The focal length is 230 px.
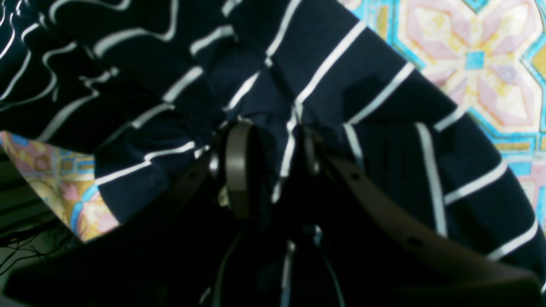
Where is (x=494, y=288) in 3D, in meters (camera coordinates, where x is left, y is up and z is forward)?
(-0.037, -0.023, 0.039)

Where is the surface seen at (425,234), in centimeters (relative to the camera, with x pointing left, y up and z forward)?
(-3.7, -1.9, 5.6)

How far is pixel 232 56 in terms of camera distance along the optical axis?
113 mm

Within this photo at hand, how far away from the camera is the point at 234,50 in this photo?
11.2 centimetres

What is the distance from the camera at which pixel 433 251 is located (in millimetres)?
51

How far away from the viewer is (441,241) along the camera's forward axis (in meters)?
0.054

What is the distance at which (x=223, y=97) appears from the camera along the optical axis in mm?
114

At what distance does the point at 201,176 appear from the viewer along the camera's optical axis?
0.269 feet

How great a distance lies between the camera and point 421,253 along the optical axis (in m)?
0.051

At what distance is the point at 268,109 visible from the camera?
109mm

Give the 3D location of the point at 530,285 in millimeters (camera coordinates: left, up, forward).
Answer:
(-44, -23, 39)

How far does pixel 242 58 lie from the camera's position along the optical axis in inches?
4.41
